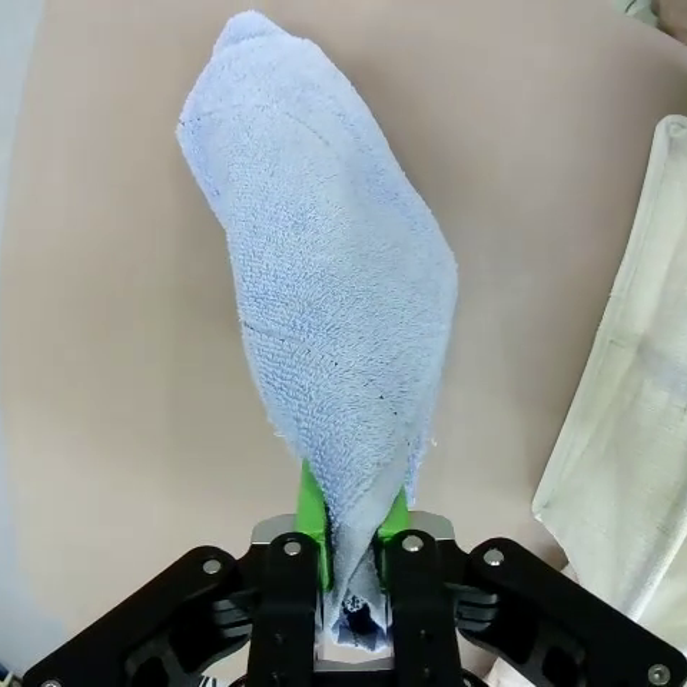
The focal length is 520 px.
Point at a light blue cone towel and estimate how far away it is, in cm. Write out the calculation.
Location: (325, 285)
Endpoints: (247, 351), (455, 288)
Span in pixels = sqrt((455 - 247)^2 + (351 - 288)^2) = 217 px
Actual span: about 7.0 cm
Depth = focal length * actual span / span in pixels = 520 * 7.0 / 217 = 16.8 cm
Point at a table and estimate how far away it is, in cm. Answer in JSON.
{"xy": [96, 430], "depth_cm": 33.2}
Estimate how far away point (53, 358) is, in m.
0.32
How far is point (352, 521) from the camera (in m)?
0.12
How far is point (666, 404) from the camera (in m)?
0.21
